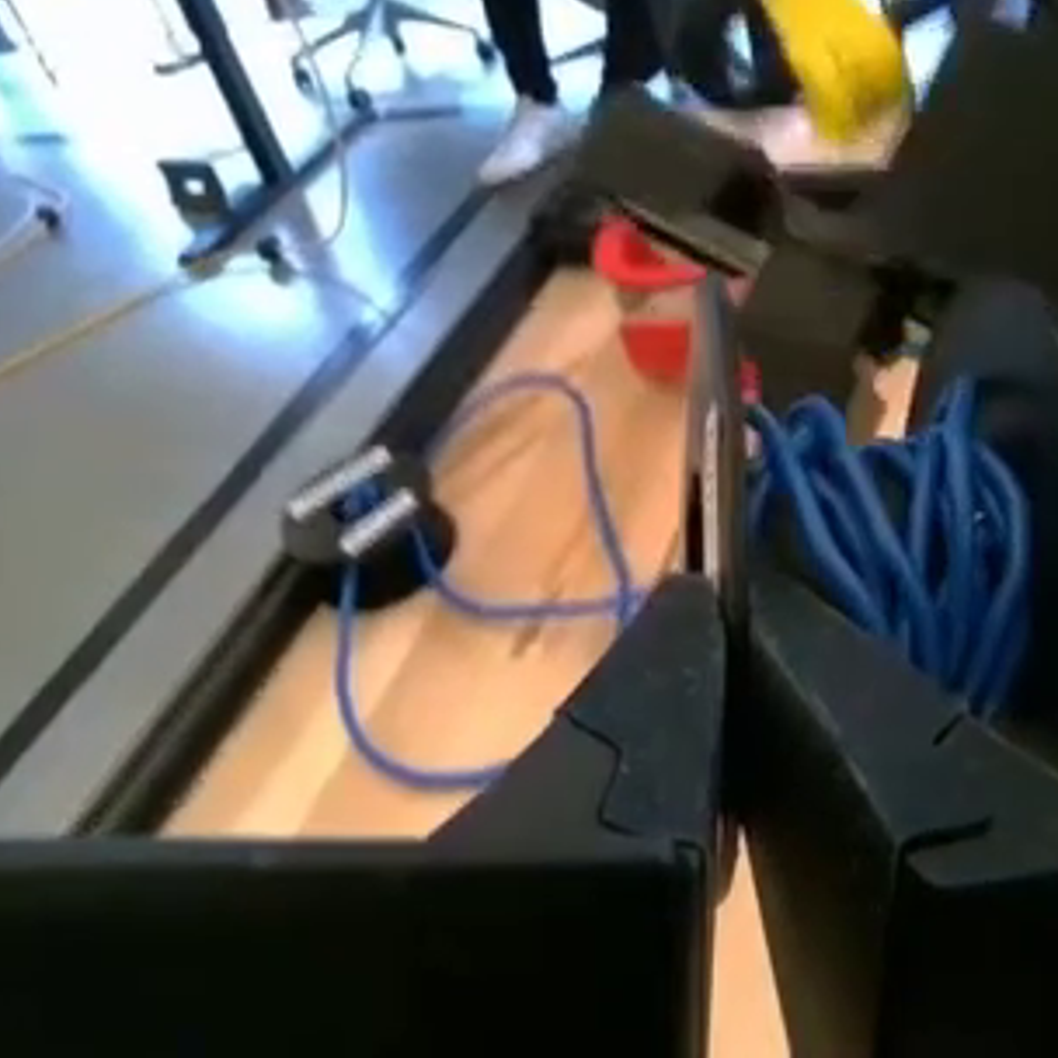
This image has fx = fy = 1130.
The distance separating the black disc near (x=1000, y=342) and the small black spool near (x=335, y=541) is roughly 372 mm.
The estimated width of the small black spool near (x=335, y=541) is 60 mm.
Between the black disc near (x=1000, y=342) and the small black spool near (x=335, y=541), the greater distance from the camera belongs to the small black spool.
